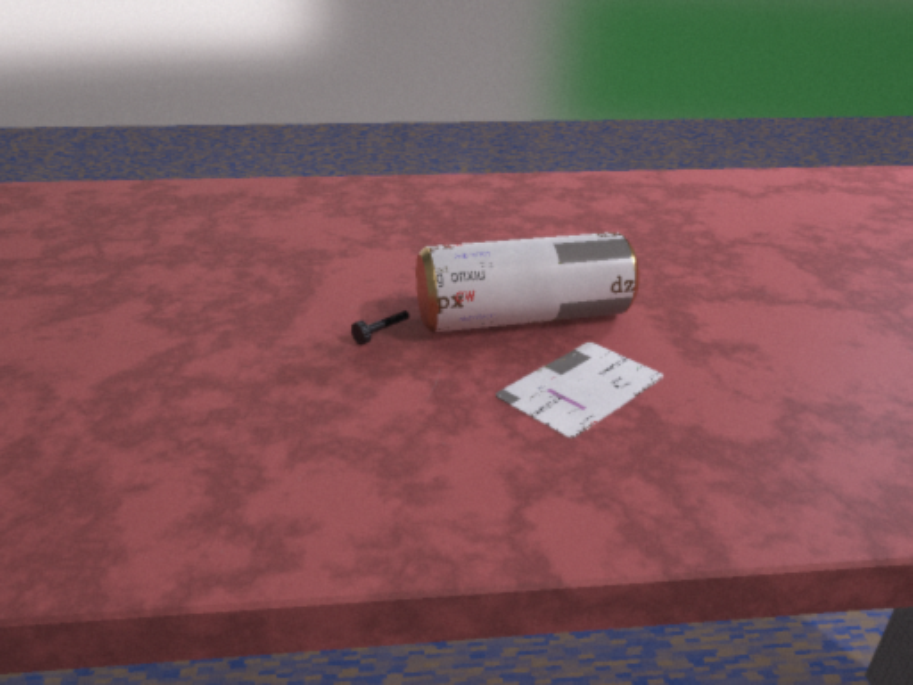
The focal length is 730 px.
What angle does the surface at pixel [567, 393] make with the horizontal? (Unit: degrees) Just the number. 0
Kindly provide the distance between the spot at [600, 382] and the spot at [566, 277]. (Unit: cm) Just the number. 7.1
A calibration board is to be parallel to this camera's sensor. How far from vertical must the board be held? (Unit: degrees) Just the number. 30
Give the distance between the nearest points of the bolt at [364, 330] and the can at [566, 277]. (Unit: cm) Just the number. 0.8
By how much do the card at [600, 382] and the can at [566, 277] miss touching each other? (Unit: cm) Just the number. 2.1
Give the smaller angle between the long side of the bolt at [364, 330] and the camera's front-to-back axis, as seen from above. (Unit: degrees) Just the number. 47
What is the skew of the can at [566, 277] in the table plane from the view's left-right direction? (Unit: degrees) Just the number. 12
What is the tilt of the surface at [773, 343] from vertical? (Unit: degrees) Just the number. 90
